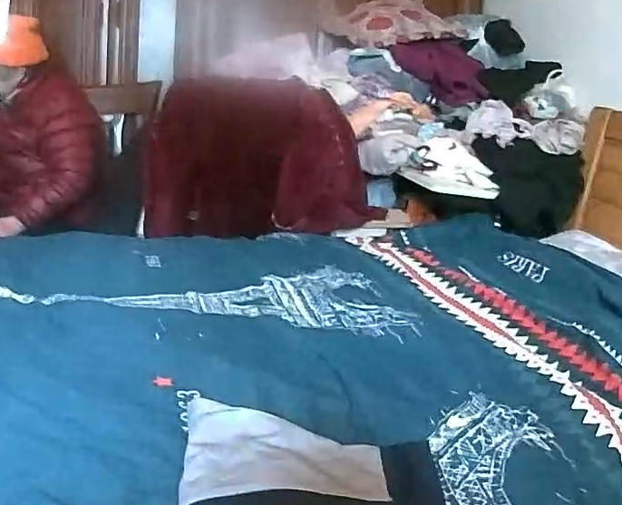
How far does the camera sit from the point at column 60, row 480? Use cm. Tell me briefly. About 48.6 cm from the camera.
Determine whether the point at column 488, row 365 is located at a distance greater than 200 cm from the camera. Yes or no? no
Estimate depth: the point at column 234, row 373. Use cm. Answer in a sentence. That's 74.4 cm.
